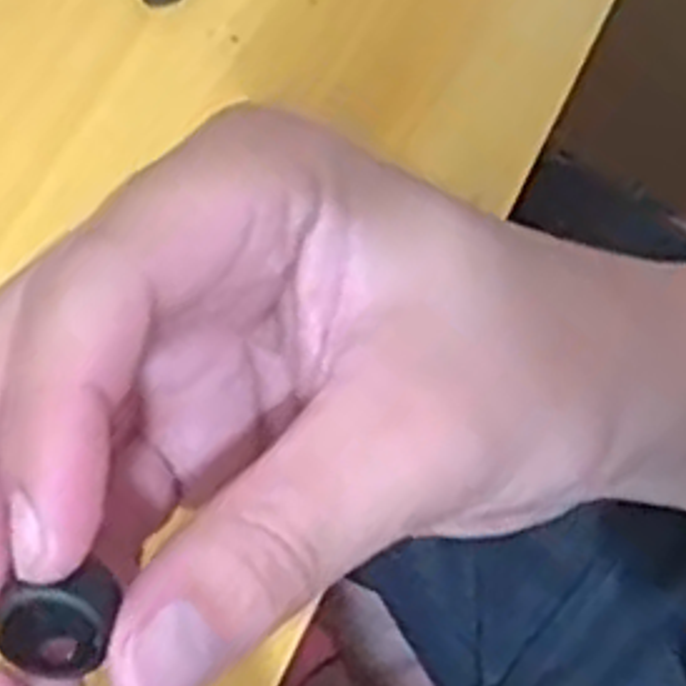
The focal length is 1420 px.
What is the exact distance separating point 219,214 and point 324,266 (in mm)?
20

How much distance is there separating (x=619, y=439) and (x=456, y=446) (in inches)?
1.38

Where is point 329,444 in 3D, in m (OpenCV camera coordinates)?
(-0.002, 0.015, 0.206)

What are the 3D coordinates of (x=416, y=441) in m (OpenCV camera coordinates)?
(0.011, 0.014, 0.208)

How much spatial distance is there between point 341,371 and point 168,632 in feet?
0.158

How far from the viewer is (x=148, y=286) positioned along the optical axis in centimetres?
20.1

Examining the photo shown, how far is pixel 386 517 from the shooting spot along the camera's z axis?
20.6cm

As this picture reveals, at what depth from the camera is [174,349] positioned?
0.778 feet

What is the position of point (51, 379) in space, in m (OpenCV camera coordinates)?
(-0.039, 0.005, 0.189)

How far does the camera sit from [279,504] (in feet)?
0.663

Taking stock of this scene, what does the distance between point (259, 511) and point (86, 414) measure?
2.9 centimetres

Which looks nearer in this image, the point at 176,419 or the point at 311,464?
the point at 311,464

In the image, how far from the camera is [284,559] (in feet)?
0.658

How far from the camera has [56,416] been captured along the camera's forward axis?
0.187 metres

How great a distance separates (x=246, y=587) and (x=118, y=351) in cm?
3.7

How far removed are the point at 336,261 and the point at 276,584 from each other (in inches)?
2.06

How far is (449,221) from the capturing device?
0.758ft

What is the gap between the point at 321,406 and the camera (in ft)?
0.691

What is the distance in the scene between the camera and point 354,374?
0.700 feet

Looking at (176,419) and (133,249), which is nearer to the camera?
(133,249)
